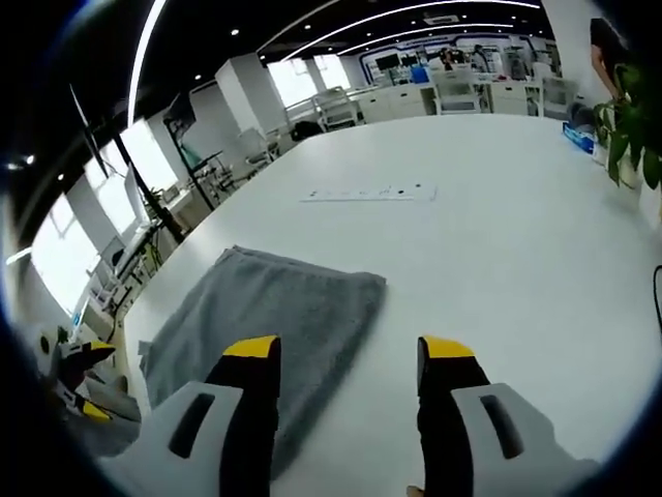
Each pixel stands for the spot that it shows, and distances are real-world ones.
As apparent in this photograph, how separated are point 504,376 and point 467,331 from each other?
5.8cm

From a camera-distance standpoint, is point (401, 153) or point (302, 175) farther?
point (302, 175)

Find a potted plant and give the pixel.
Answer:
[626,135]

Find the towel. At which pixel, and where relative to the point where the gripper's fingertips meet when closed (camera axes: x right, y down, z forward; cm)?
(269, 321), offset (-10.3, 4.3, 12.1)

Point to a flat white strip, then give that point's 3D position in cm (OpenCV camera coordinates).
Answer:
(369, 193), at (4.9, -9.0, 39.5)

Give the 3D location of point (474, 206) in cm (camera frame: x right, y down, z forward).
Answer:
(18.8, -5.1, 27.2)

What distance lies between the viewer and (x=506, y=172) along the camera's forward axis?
303 millimetres

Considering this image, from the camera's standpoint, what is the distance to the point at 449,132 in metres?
0.52

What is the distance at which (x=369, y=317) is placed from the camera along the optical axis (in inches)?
8.32

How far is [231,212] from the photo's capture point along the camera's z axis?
0.61 m

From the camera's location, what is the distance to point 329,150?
715 mm

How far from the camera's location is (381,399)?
0.15 metres

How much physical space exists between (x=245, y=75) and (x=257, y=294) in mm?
4739

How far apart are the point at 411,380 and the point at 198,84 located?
225.21 inches

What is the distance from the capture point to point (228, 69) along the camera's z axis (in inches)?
113.09

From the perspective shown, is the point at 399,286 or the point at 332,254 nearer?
the point at 399,286

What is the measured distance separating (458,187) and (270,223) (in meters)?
0.37

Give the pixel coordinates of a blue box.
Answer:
(577, 138)

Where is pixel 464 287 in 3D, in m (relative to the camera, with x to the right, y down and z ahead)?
(0.123, 0.046, 0.195)

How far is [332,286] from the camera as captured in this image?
0.845ft

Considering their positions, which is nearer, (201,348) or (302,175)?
(201,348)
